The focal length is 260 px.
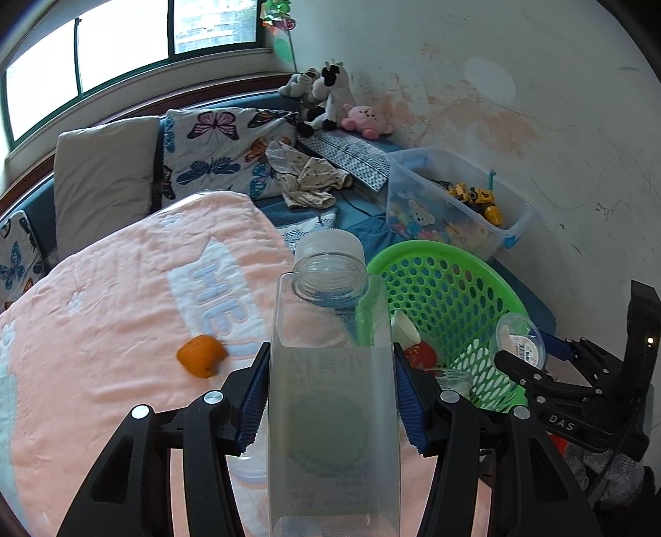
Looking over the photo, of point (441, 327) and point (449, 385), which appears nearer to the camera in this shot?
point (449, 385)

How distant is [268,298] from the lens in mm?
280

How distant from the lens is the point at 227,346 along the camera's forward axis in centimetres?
23.9

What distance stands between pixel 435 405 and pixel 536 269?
2.969 ft

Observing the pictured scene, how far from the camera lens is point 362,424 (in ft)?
0.266

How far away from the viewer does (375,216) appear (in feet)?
2.933

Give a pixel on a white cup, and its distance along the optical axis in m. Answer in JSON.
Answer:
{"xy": [404, 329], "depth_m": 0.398}

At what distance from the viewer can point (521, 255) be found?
717 mm

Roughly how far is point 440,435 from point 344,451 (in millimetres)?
35

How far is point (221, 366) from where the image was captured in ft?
0.733

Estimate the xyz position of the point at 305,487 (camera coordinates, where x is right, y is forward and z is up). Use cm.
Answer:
(-0.9, 6.6, -7.6)

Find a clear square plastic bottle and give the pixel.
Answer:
(332, 417)

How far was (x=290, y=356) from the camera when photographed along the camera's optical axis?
0.096 meters

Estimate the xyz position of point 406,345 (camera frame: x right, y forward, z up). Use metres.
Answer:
(0.117, 0.374, -0.117)

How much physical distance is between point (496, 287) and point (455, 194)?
0.386 m

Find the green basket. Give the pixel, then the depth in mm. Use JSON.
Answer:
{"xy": [439, 249], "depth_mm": 348}

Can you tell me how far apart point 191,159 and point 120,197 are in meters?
0.315

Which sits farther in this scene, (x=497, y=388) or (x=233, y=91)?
(x=233, y=91)

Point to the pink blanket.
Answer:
(99, 333)

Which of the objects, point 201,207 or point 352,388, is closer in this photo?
point 352,388

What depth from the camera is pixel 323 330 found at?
103 millimetres
